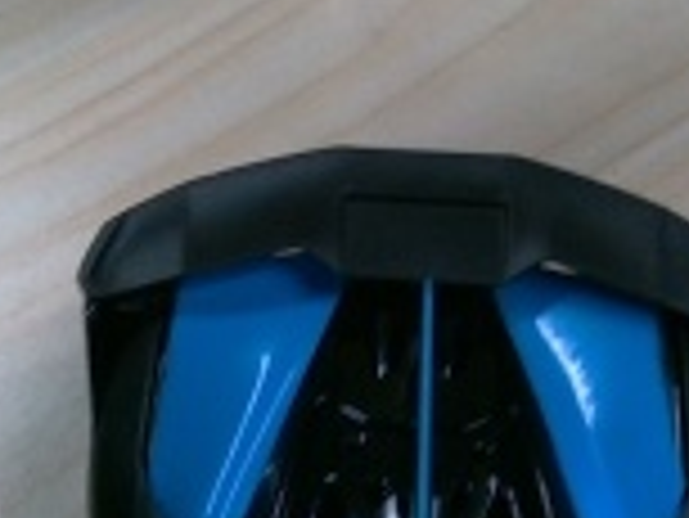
Prompt: Is the spot at pixel (15, 78) farther from the camera than the spot at pixel (610, 439)? Yes or no?
Response: Yes.

Prompt: Is the spot at pixel (182, 38) farther from the camera than the spot at pixel (294, 272)? Yes or no?
Response: Yes.

Prompt: Is the spot at pixel (488, 222) farther from the camera than the spot at pixel (191, 33)? Yes or no?
Response: No.

Prompt: The spot at pixel (457, 33) — depth?
Response: 15.2 centimeters.

